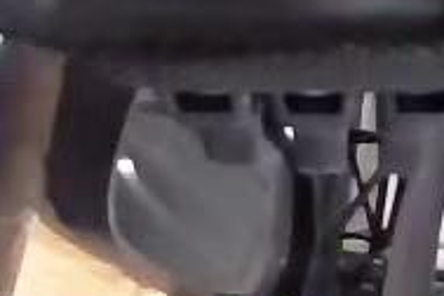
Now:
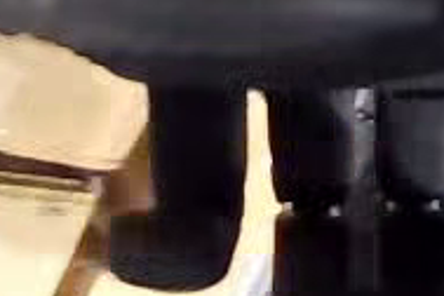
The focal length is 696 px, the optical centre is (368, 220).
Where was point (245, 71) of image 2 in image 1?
on the gripper
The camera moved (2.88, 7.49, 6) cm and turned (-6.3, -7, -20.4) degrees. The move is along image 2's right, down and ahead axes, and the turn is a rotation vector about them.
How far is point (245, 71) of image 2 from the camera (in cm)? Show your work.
Match in image 1: it moves with the camera, so can't triangulate
Depth by eye ~ 7.0 cm
